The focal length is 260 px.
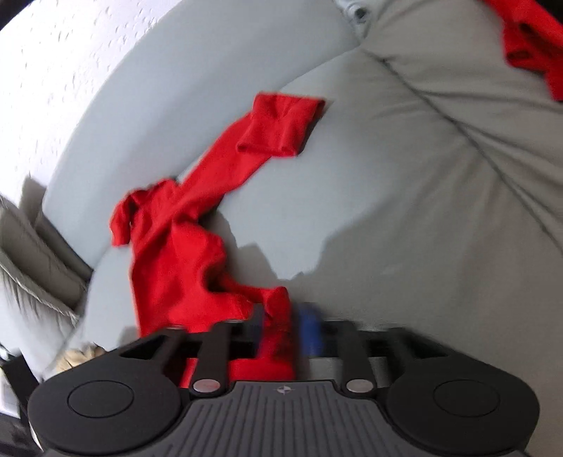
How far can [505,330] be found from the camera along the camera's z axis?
3.59 inches

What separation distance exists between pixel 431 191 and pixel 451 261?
0.052 m

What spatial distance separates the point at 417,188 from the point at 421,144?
0.044 meters

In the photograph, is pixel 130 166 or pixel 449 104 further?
pixel 130 166

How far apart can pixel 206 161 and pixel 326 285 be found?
23.8 cm

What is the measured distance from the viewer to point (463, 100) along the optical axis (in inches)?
6.24

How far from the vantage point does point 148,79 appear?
351mm

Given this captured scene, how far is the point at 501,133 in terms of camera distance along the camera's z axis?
131 millimetres

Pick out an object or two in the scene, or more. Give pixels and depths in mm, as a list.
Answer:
- shirt (169, 267): 275 mm

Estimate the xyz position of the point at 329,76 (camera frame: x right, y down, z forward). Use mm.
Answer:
(54, -218, 288)

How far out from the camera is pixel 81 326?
1.549 ft

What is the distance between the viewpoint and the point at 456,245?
5.05 inches

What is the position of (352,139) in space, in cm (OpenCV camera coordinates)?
(5.7, -9.3, 21.5)

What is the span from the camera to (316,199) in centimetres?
20.5

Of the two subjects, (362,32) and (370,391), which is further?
(362,32)

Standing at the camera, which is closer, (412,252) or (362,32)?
(412,252)

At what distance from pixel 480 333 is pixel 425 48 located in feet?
0.848

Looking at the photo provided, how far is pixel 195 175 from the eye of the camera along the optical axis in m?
0.313
